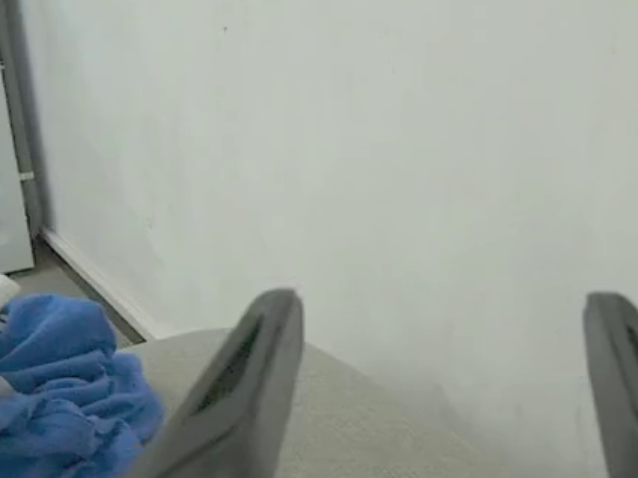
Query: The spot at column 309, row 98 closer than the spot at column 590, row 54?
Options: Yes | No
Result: No
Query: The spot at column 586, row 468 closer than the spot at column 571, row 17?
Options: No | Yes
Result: No
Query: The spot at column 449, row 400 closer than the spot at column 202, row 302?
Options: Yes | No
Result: Yes
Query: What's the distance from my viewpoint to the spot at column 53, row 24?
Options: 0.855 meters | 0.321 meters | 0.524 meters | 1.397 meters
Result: 1.397 meters
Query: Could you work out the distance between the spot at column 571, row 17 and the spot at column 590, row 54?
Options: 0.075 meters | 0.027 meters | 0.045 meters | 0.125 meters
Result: 0.027 meters
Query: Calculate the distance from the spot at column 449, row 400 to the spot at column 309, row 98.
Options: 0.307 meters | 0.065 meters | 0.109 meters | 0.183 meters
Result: 0.307 meters
